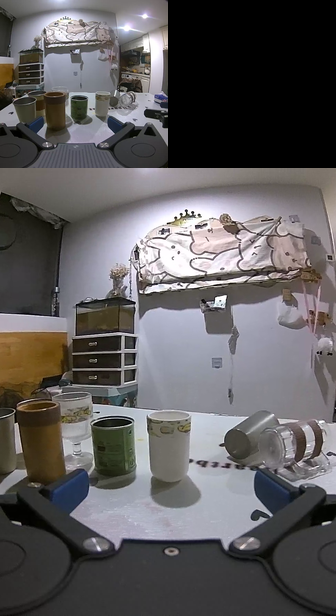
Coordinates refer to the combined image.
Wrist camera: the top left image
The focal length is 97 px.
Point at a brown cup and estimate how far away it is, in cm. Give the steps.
Position in the image: (55, 110)
Edges: (44, 111), (65, 111)
Size in the image = 65 − 44 = 21 px
True size ≈ 6.7 cm
Depth = focal length × true size / size in the image = 97 × 6.7 / 21 = 30.9 cm
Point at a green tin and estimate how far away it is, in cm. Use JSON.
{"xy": [79, 106], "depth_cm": 37.5}
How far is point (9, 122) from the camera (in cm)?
32.2
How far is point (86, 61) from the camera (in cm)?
132.2
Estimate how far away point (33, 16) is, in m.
1.103
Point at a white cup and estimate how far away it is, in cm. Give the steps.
Position in the image: (102, 103)
Edges: (101, 117), (102, 91)
Size in the image = √((102 − 101)² + (117 − 91)²) = 26 px
True size ≈ 11.1 cm
Depth = focal length × true size / size in the image = 97 × 11.1 / 26 = 41.4 cm
